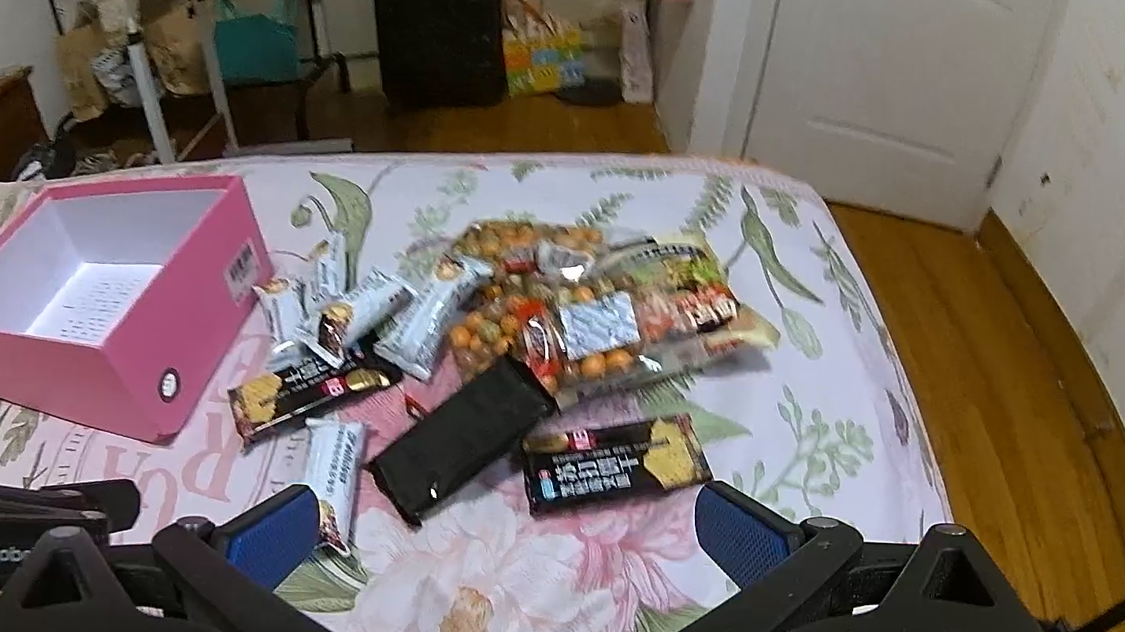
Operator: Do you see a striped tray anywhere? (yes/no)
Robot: no
Operator: At what distance from the camera does the cracker pack at column 617, row 465 appear? Tell me briefly. Write n/a for anything that's not in the picture.
Robot: Looks like 358 mm.
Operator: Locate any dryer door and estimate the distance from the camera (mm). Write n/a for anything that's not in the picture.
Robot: n/a
Operator: Locate a black pouch with one point. Write n/a for anything that's not in the picture.
Robot: column 463, row 437
